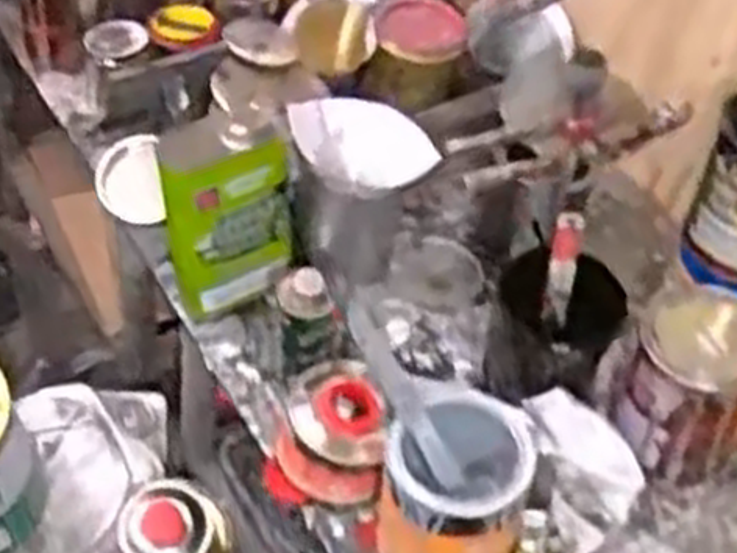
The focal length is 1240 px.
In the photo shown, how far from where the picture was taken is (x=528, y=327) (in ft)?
3.440

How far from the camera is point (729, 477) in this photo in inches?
43.04

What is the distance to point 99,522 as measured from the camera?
132.7 centimetres

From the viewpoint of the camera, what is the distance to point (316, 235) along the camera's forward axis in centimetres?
113.6

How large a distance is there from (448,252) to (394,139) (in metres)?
0.162

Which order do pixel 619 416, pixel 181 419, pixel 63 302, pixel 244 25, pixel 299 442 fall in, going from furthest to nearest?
pixel 63 302 > pixel 181 419 > pixel 244 25 > pixel 619 416 > pixel 299 442

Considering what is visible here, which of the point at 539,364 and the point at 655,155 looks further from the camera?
the point at 655,155

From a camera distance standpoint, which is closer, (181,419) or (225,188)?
(225,188)

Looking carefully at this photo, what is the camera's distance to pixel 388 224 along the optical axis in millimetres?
1236

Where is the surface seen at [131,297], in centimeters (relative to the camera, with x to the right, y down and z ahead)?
(-32.0, 2.9, 165.4)

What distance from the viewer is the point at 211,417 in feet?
5.157

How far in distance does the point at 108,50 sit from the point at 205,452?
566mm

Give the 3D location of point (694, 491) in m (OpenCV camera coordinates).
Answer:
(0.269, 0.179, 1.070)

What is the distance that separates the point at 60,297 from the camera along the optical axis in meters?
1.794

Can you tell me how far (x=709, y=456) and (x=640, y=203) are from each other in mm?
311

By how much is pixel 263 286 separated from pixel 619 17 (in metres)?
0.435

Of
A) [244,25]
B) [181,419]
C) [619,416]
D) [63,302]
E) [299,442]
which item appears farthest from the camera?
[63,302]

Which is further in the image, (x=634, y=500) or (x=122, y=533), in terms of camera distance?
(x=122, y=533)

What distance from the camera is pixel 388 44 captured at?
4.107 feet

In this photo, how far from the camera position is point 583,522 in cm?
101.7

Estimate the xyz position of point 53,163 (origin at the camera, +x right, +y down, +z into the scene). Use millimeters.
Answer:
(-449, -162, 1735)

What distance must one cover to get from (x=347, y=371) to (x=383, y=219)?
24.6cm

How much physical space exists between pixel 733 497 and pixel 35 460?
0.742m
